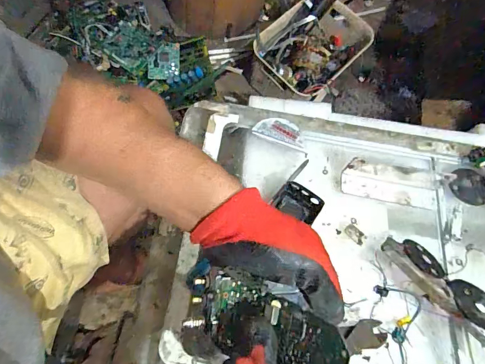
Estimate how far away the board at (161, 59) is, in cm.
92.6
